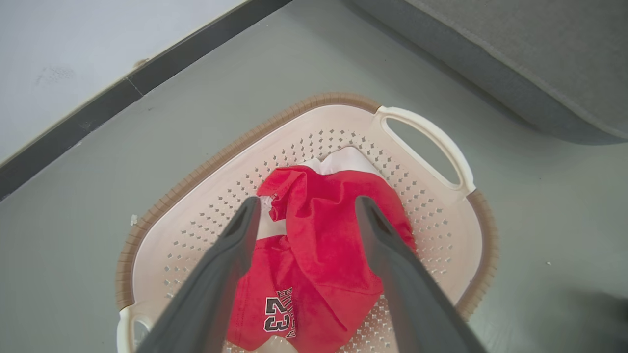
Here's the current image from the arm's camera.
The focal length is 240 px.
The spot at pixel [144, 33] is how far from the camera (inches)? approx. 14.5 in
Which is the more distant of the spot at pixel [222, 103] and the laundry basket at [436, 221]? the spot at pixel [222, 103]
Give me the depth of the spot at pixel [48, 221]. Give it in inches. approx. 13.8 in
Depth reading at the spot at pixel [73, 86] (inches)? approx. 13.9 in
